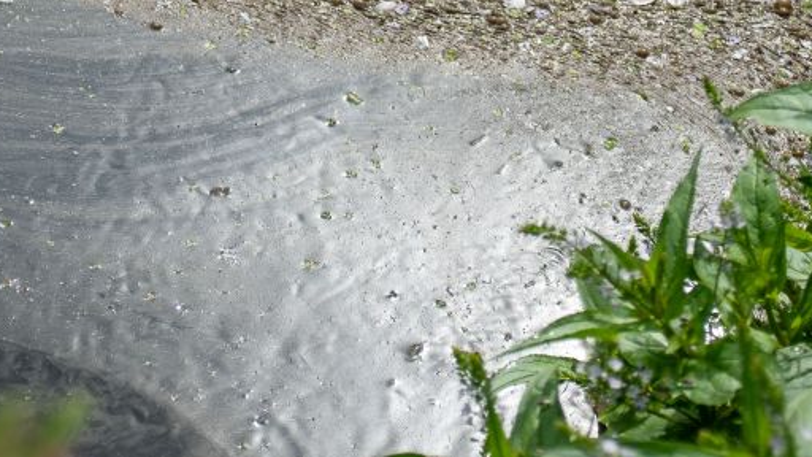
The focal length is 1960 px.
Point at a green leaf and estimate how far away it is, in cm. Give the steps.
Pixel: (673, 246)
Endpoints: (660, 321), (697, 154)
Size in the image = sqrt((697 - 660)^2 + (321 - 154)^2) = 171 px
Real size ≈ 7.2 cm
Depth = focal length * real size / size in the image = 1960 * 7.2 / 171 = 82.5 cm
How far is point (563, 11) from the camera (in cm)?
123.1
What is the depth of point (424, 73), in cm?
117.6
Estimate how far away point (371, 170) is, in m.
1.120
